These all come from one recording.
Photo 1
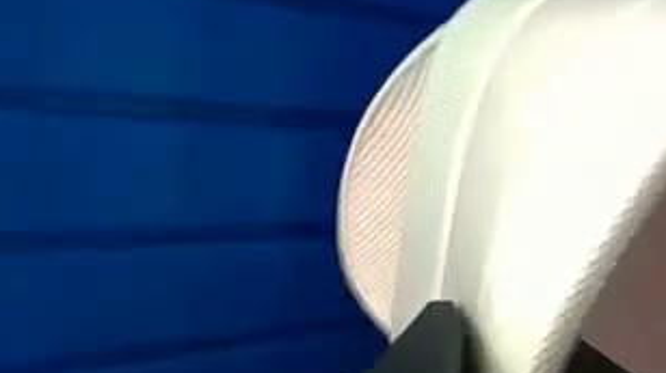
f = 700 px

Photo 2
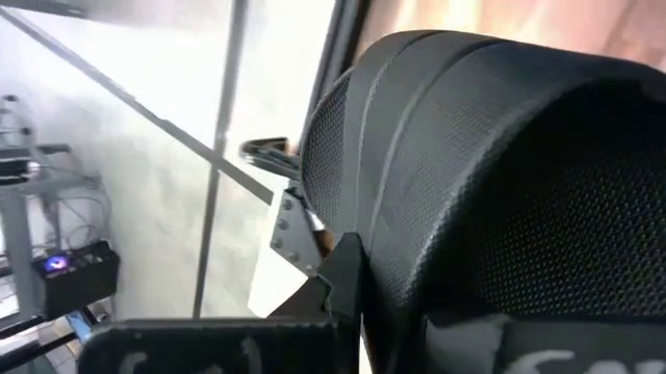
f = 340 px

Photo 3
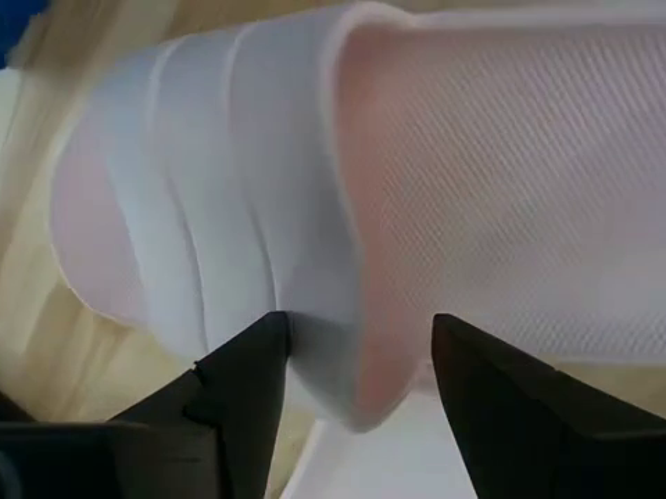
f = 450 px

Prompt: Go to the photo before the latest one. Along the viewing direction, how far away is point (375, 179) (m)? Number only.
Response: 0.094

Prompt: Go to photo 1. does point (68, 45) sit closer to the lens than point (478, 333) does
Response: No

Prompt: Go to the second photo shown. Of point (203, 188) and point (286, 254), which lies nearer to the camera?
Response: point (286, 254)

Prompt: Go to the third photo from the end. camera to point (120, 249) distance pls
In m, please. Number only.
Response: 0.188

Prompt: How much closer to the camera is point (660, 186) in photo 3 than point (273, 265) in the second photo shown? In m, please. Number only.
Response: 0.212

